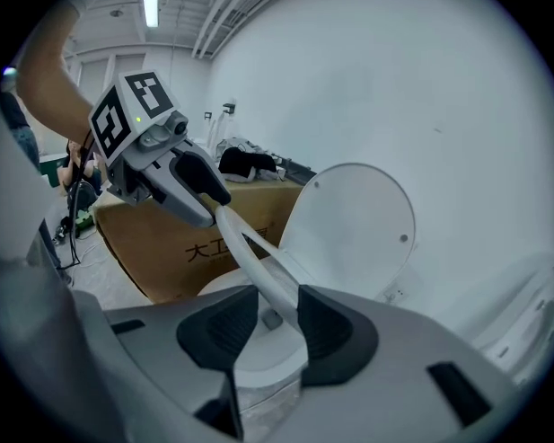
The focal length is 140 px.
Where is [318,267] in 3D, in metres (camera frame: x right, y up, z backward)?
(0.137, -0.152, -0.428)

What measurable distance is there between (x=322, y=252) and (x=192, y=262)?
46.9 centimetres

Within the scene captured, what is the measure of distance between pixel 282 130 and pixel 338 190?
0.674 m

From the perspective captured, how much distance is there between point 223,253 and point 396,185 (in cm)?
60.5

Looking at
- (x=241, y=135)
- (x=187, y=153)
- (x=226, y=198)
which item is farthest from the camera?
(x=241, y=135)

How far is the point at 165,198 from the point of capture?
0.110 metres

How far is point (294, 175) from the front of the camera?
0.684m

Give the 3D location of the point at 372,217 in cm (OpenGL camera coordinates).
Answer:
(23.3, 0.9, -29.2)

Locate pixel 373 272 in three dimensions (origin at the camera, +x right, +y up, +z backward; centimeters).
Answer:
(24.7, -13.2, -29.5)

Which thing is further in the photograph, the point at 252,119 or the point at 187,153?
the point at 252,119

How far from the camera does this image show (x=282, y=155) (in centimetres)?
81.9

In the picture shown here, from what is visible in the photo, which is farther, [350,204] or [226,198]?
[350,204]

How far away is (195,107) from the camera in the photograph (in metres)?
2.080

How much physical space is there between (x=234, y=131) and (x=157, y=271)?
4.982 ft

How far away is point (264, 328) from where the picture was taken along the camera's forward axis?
1.567 ft

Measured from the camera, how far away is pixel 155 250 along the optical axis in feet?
1.117

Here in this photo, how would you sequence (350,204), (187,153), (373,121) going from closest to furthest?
(187,153) < (350,204) < (373,121)

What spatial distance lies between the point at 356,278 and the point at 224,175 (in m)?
0.530

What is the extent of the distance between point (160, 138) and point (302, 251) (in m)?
0.470

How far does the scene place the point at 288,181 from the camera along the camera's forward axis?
64.4 centimetres

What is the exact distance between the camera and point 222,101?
1.568m

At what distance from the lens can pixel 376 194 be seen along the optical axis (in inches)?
10.98

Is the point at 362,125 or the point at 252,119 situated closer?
the point at 362,125
